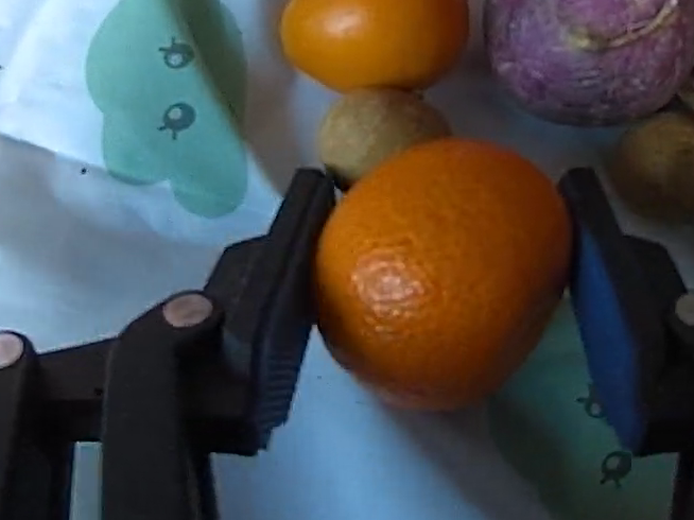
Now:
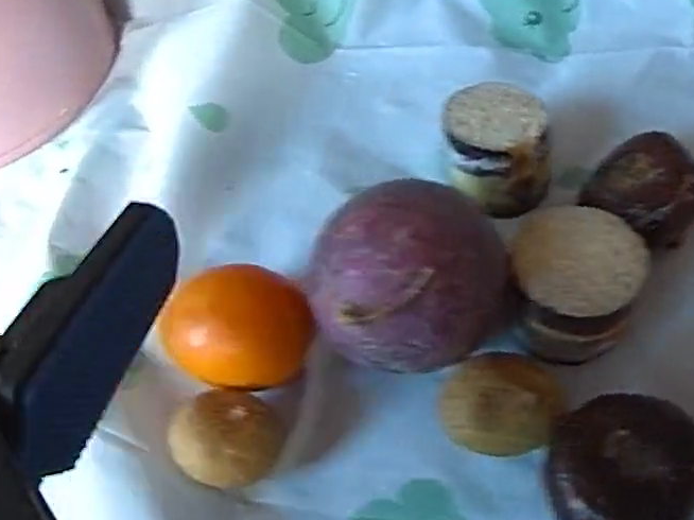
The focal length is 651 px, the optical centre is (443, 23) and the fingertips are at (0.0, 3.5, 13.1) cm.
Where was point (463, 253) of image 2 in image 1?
out of view
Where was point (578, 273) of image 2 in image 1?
out of view
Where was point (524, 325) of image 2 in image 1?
[693, 91]
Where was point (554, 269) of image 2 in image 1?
out of view
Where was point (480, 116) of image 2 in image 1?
out of view
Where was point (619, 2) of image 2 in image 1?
out of view
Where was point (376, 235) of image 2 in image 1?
out of view
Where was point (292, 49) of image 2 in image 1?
out of view
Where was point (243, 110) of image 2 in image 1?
out of view
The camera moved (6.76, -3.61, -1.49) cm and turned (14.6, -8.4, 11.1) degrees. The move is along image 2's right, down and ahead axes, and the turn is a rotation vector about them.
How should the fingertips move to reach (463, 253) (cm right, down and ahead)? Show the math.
Same point in image 1: out of view, so can't triangulate
Depth by eye ≈ 13.6 cm
Right of the camera ≈ 0.4 cm
Down from the camera ≈ 5.0 cm
From the fingertips = (right, down, depth) − fingertips = (0.4, 5.0, 13.6) − (0.0, 3.5, 13.1) = (0.4, 1.5, 0.5) cm
Between the fingers? maybe
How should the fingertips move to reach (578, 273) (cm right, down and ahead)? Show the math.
Same point in image 1: out of view, so can't triangulate
Depth by eye ≈ 14.6 cm
Right of the camera ≈ 3.3 cm
Down from the camera ≈ 6.0 cm
From the fingertips = (right, down, depth) − fingertips = (3.3, 6.0, 14.6) − (0.0, 3.5, 13.1) = (3.3, 2.5, 1.5) cm
Between the fingers? no
